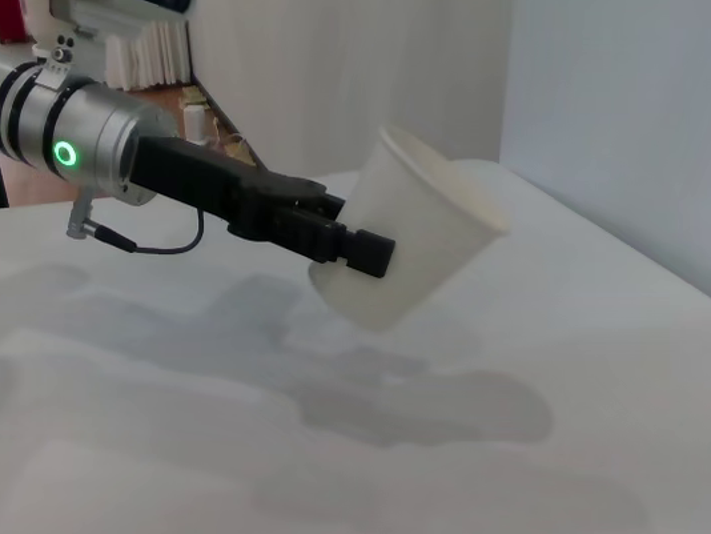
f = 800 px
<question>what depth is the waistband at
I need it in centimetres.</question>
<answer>I can't spot any waistband.</answer>
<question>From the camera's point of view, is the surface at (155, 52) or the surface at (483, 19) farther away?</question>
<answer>the surface at (155, 52)</answer>
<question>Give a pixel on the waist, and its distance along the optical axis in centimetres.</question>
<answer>I can't find the waist in this picture.</answer>
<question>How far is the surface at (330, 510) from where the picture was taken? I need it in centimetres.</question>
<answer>37.0 cm</answer>
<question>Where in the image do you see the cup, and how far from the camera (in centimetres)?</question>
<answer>(409, 249), 37.4 cm</answer>
